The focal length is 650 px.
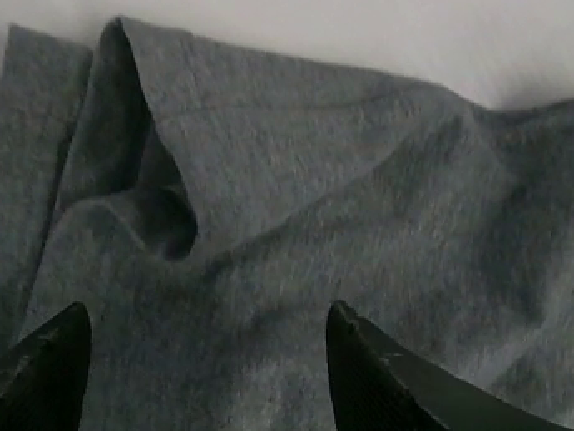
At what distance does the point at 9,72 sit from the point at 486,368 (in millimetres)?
147

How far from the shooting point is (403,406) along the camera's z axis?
8.8cm

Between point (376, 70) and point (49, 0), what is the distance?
9.3 cm

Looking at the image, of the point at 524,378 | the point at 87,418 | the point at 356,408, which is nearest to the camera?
the point at 356,408

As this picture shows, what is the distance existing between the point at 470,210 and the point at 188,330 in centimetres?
8.9

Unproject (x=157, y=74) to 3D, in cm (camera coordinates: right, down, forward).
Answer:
(-3.3, -3.5, 15.4)

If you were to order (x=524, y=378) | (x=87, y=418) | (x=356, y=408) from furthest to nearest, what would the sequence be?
1. (x=524, y=378)
2. (x=87, y=418)
3. (x=356, y=408)

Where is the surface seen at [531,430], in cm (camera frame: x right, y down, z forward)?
(2.9, 2.6, 7.7)

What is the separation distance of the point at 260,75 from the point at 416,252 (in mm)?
68

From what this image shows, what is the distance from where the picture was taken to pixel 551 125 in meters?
0.189

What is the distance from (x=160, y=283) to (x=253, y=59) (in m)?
0.064

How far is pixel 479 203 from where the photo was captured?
0.190 meters

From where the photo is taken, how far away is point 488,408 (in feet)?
0.281

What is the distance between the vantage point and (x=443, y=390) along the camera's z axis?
93 millimetres

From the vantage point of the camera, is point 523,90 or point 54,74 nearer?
point 54,74

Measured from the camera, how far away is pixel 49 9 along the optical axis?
0.518 feet

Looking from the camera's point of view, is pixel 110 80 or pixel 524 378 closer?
pixel 110 80

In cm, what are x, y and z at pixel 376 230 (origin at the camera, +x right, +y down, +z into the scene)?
(2.4, 0.5, 18.4)

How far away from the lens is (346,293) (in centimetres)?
17.8

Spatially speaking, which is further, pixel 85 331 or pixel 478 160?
pixel 478 160

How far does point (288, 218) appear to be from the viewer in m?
0.172

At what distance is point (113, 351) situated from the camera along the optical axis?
0.498ft

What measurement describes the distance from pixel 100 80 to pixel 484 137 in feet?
0.379
